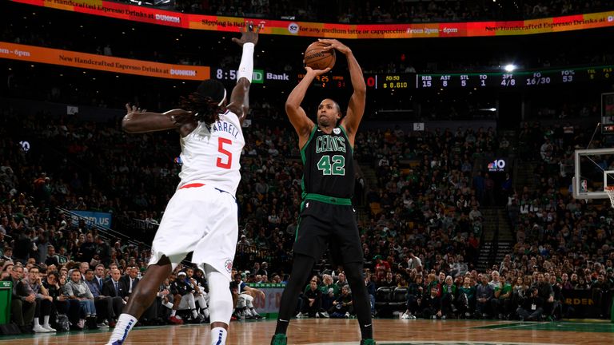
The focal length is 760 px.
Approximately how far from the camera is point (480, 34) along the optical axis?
37.5 meters

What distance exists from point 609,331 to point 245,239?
15.5 m

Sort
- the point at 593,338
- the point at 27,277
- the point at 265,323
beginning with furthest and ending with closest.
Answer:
the point at 265,323 > the point at 27,277 > the point at 593,338

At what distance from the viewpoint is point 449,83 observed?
37.8 metres

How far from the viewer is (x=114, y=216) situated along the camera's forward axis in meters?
26.9

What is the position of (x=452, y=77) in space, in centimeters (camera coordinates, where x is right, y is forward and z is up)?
(722, 3784, 475)

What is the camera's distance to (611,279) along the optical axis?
68.7 ft

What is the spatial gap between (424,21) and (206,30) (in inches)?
431

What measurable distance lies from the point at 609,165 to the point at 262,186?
14.1 meters

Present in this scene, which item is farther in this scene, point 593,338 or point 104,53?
point 104,53

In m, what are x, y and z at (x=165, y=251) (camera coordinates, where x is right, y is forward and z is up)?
(-0.97, 5.23, -0.55)

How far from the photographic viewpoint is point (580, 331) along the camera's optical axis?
1446 cm

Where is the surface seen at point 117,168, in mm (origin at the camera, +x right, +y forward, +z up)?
(-7791, 31359, 148)

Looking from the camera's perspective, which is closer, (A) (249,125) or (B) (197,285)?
(B) (197,285)

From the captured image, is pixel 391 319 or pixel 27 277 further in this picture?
pixel 391 319

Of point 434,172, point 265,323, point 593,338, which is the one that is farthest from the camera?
point 434,172

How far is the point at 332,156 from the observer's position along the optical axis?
273 inches

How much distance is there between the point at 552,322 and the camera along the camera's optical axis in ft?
61.7

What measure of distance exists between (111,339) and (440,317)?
17107 mm

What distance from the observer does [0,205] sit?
822 inches

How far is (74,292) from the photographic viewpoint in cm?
1495

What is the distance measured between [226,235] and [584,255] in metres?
21.6

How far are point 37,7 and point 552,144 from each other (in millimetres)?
23500
